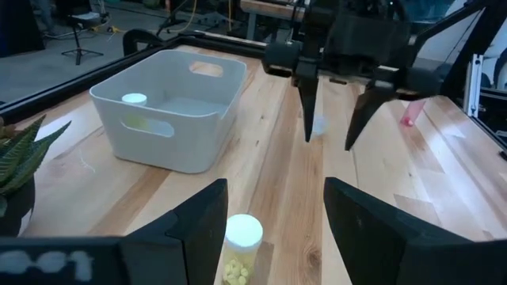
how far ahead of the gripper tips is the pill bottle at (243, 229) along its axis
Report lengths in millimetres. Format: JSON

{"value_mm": 55}

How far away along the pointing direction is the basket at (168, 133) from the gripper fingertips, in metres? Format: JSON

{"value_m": 0.168}

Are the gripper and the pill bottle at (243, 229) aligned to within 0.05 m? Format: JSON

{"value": false}

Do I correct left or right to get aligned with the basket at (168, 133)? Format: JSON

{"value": "left"}

